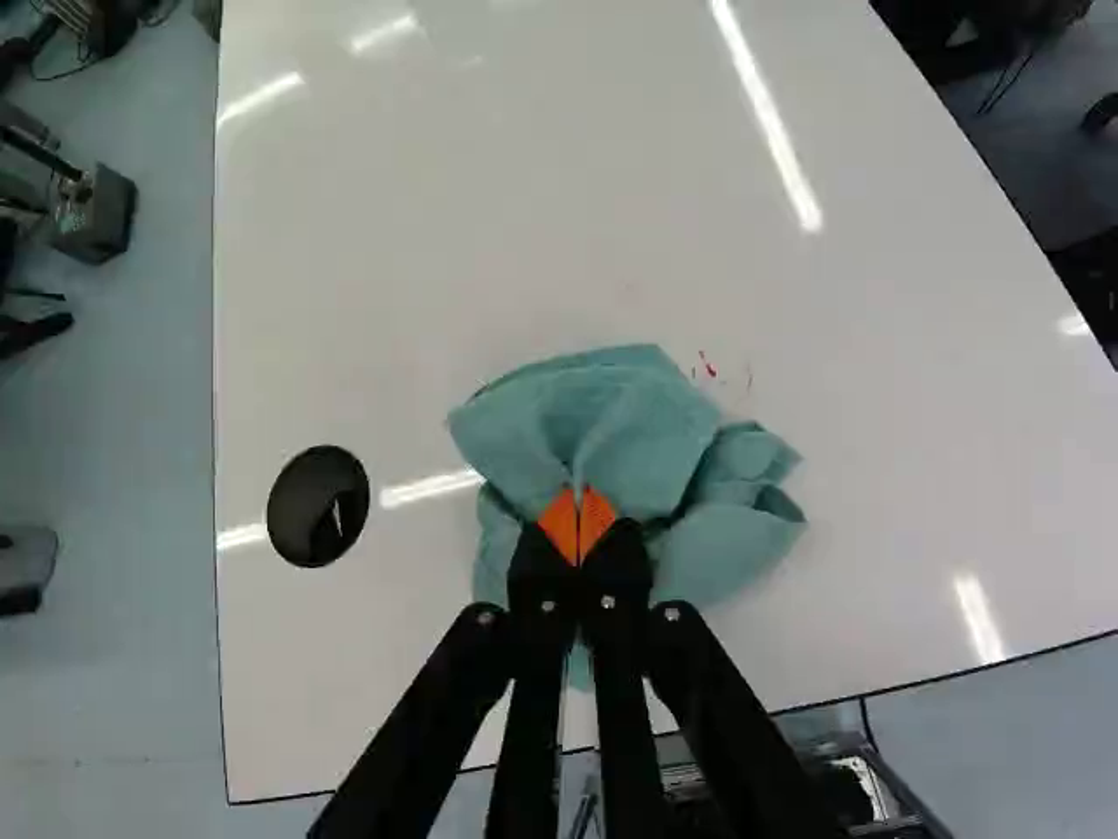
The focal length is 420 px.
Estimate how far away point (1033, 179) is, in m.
0.974
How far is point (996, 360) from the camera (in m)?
0.232
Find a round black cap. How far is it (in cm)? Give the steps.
Position in the image: (317, 507)
Opposite edges: (290, 563), (345, 452)
Apparent span = √((345 - 290)² + (563 - 452)²) = 124 px
Actual span ≈ 8.6 cm
Distance = focal length × actual span / apparent span = 420 × 8.6 / 124 = 29.1 cm
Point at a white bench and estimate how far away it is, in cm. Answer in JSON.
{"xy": [420, 228], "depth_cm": 33.5}
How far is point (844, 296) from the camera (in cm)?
25.7
